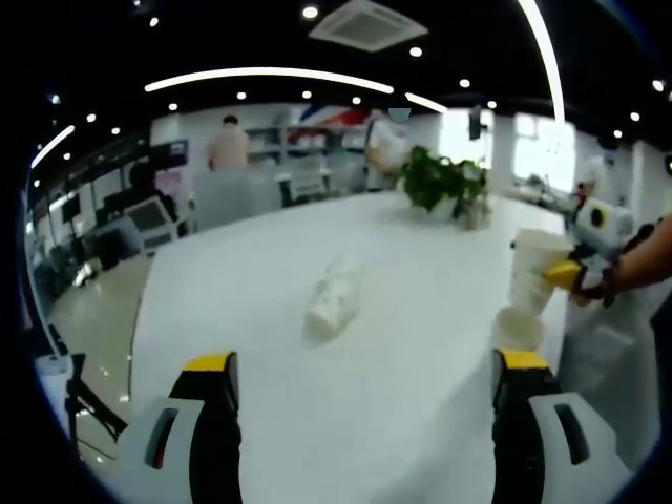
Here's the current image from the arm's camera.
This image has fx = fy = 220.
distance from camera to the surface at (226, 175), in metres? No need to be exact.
Somewhere near 0.90 m.

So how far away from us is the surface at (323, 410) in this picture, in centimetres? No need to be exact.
I'd estimate 23 cm.

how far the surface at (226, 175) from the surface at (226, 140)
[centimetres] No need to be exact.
Around 145 cm.

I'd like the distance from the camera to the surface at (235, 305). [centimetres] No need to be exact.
41 cm.

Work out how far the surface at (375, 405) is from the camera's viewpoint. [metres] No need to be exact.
About 0.23 m.

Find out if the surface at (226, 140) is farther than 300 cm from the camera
No

